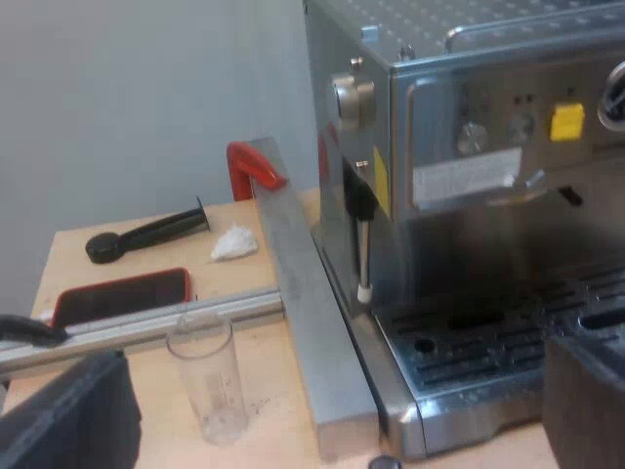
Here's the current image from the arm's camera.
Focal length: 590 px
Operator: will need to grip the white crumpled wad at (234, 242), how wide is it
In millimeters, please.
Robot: 49 millimeters
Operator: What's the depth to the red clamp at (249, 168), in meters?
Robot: 0.799 meters
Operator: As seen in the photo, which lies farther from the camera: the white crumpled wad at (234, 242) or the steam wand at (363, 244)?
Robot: The white crumpled wad
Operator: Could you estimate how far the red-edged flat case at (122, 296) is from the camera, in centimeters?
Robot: 66.9 centimeters
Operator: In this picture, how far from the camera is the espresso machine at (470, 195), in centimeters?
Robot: 37.0 centimeters
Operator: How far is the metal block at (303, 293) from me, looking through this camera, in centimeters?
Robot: 59.0 centimeters
